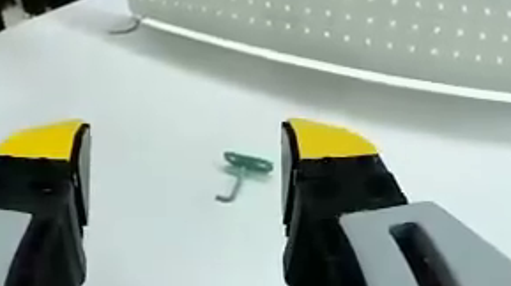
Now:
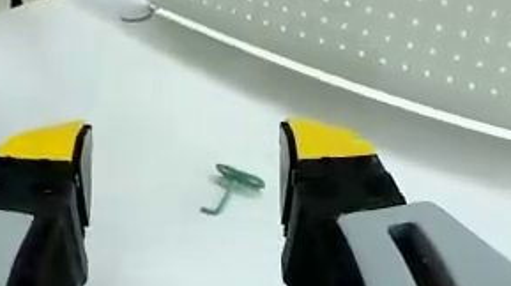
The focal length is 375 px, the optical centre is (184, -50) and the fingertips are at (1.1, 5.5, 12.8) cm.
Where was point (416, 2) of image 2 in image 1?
out of view
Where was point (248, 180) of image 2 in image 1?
[256, 164]
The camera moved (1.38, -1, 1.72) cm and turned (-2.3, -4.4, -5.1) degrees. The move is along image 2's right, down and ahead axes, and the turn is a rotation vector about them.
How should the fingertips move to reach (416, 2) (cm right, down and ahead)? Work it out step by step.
Same point in image 1: out of view, so can't triangulate
Depth by eye ~ 30.1 cm
Right of the camera ~ 21.8 cm
Down from the camera ~ 4.9 cm
From the fingertips = (right, down, depth) - fingertips = (21.8, 4.9, 30.1) - (1.1, 5.5, 12.8) = (20.7, -0.6, 17.3) cm
Between the fingers? no
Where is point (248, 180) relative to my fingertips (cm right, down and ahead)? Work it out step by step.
Same point in image 1: (256, 164)
Lens distortion: too large to triangulate
Depth by eye ~ 25.3 cm
Right of the camera ~ 5.1 cm
Down from the camera ~ 18.2 cm
From the fingertips = (right, down, depth) - fingertips = (5.1, 18.2, 25.3) - (1.1, 5.5, 12.8) = (4.0, 12.7, 12.5) cm
Between the fingers? no
